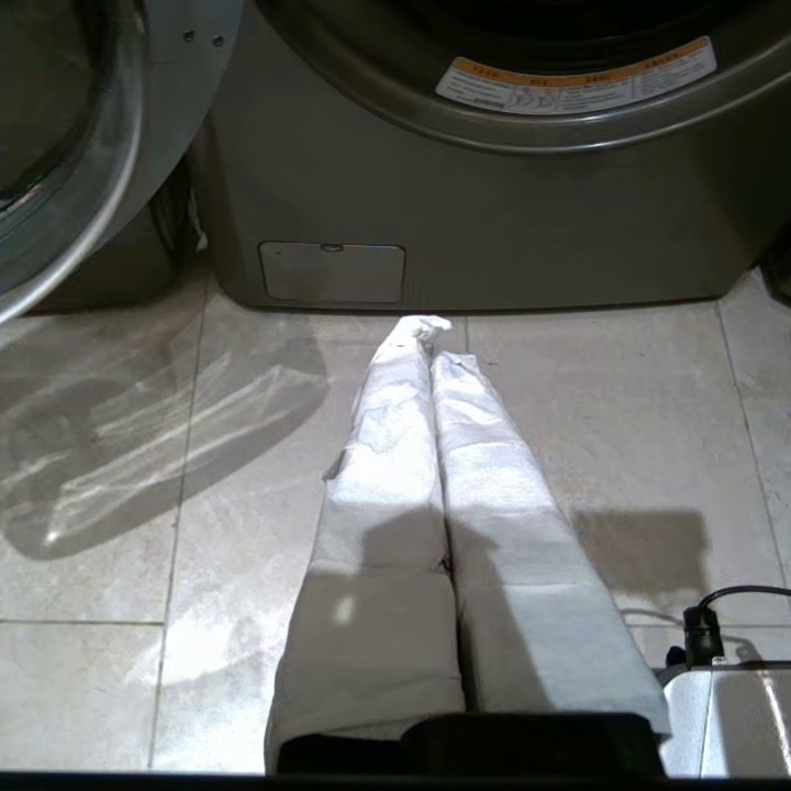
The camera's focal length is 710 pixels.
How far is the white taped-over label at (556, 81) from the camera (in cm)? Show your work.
True size: about 24.4 cm
Opposite edges: (436, 92), (716, 68)
Apparent size = sqrt((716 - 436)^2 + (92 - 68)^2) = 281 px
Depth = focal length * true size / apparent size = 710 * 24.4 / 281 = 61.7 cm
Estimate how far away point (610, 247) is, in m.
0.793
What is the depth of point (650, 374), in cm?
88.0
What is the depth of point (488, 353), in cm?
88.3
